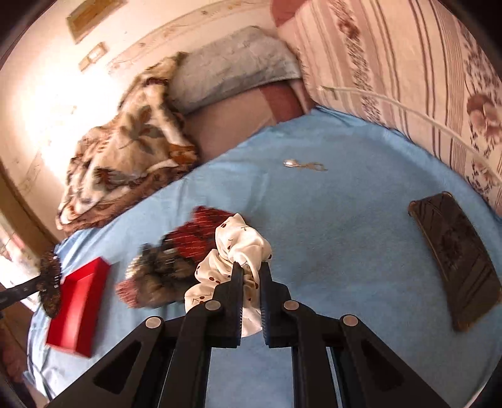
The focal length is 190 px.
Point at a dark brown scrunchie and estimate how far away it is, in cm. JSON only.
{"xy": [160, 273], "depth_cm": 20.6}
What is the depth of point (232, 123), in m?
0.520
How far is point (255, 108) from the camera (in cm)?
50.7
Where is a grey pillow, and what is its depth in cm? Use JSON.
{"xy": [232, 66], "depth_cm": 40.8}
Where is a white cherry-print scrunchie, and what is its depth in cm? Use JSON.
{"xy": [242, 242], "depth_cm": 12.5}
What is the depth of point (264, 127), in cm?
53.5
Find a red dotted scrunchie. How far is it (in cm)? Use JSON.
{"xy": [194, 234], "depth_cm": 23.0}
